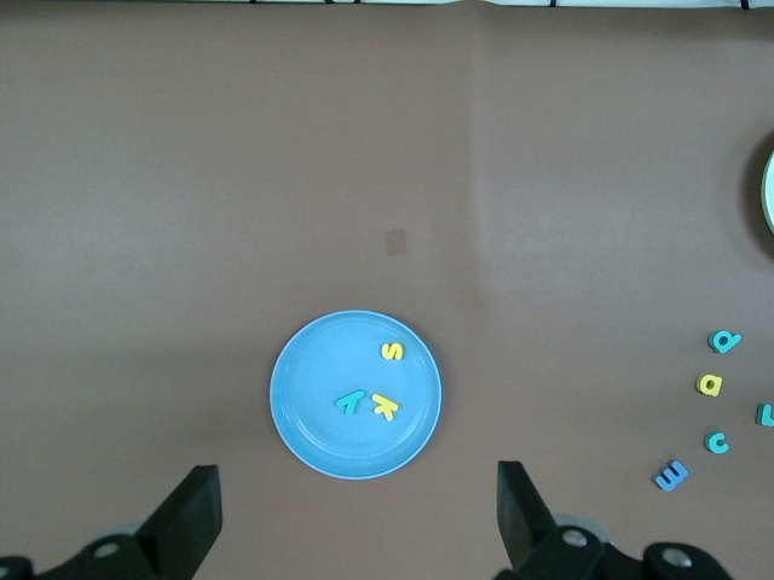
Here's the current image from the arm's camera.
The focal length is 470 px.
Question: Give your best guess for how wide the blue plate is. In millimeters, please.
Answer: 200 mm

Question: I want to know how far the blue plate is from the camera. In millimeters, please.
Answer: 560 mm

